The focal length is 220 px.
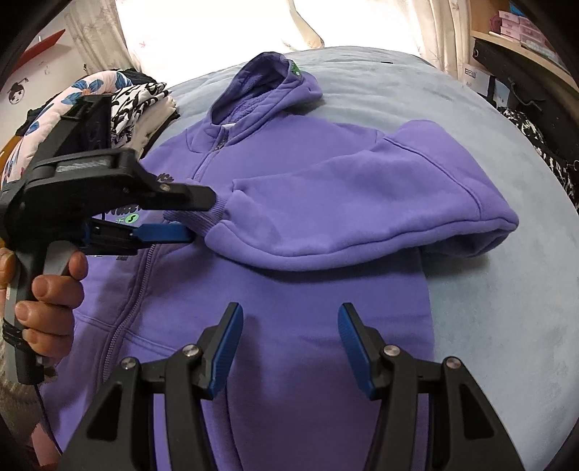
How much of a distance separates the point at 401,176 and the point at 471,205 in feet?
0.185

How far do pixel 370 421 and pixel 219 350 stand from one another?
98 mm

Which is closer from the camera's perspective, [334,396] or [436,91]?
[334,396]

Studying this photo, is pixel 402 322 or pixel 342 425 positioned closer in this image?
pixel 342 425

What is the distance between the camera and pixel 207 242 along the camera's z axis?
0.572 feet

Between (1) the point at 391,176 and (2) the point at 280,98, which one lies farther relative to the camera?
(2) the point at 280,98

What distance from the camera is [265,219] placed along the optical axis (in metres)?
0.176

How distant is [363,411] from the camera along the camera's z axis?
10.0 centimetres

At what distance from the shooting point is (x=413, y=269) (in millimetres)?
144

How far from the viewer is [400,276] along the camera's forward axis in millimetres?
143

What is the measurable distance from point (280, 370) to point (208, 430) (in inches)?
2.68

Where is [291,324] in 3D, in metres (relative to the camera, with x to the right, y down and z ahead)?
(0.001, 0.048, 0.140)

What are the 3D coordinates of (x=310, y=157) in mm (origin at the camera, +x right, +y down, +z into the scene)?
(23, -107, 241)

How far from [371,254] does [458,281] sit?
0.083 m

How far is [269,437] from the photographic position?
9.7cm

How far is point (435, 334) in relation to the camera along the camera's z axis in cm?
12.1

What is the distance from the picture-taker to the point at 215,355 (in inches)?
2.99
